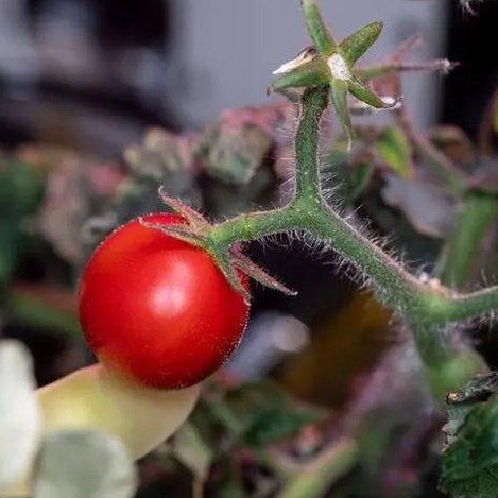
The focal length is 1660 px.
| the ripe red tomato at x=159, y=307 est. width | 2.4 cm |
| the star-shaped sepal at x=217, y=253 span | 2.4 cm |
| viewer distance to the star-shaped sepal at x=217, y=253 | 23.2 cm |
